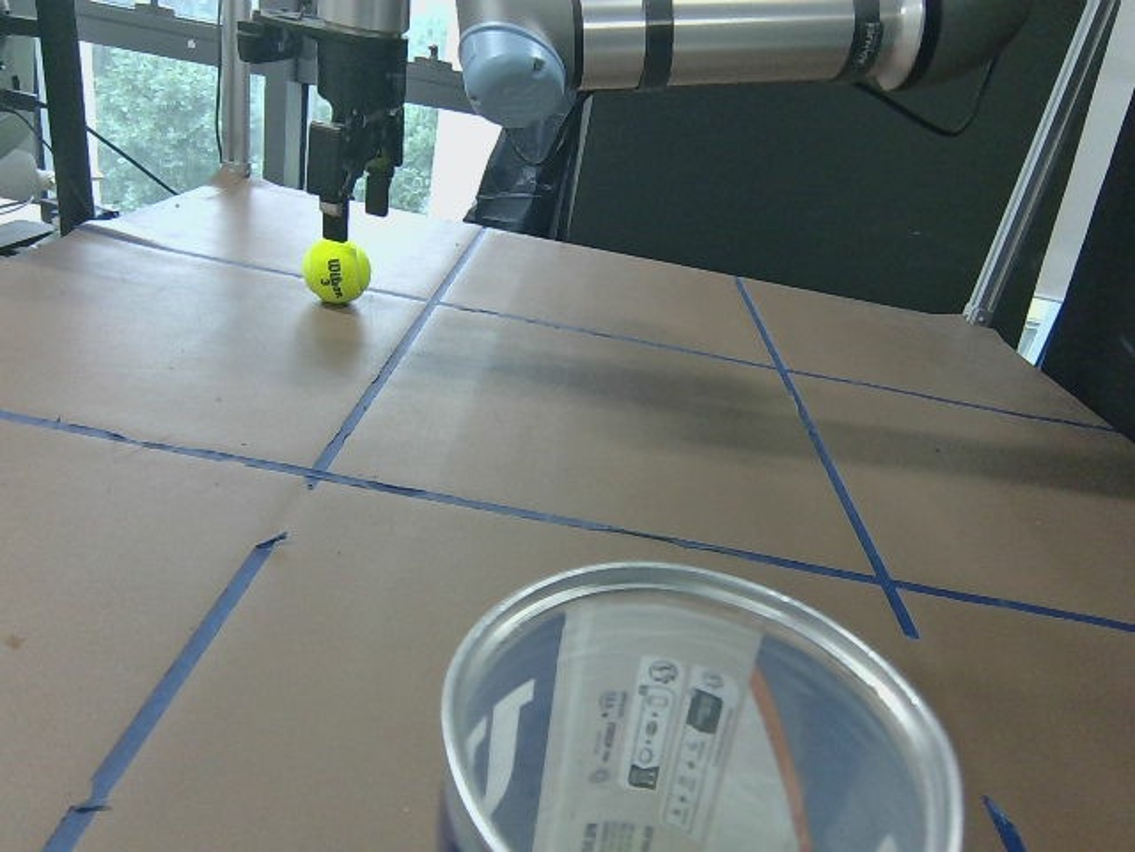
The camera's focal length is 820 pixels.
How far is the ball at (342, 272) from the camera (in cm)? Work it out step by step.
Physical size ≈ 6.5 cm
Endpoints: (304, 272), (369, 272)
Size in the image = 369 - 304 = 65 px
Distance from the camera = focal length × physical size / size in the image = 820 × 6.5 / 65 = 82.0 cm
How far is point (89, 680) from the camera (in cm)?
37.0
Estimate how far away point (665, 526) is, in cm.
58.5
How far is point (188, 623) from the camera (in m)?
0.414
